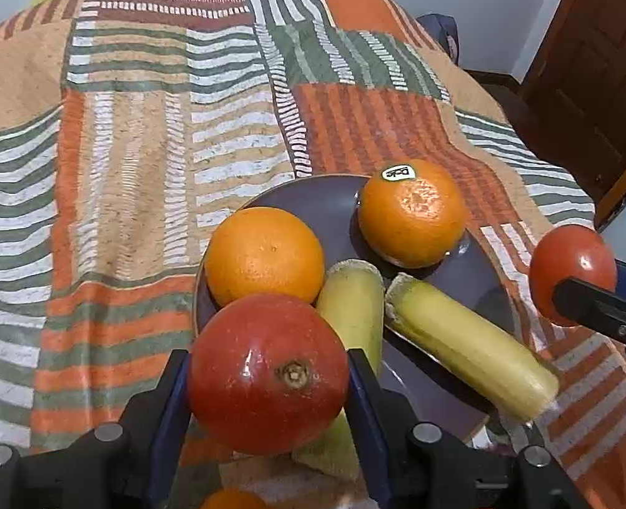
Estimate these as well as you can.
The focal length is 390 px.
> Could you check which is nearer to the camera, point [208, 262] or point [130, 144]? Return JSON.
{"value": "point [208, 262]"}
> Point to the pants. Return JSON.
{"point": null}
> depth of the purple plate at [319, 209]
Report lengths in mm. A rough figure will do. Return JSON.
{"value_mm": 250}
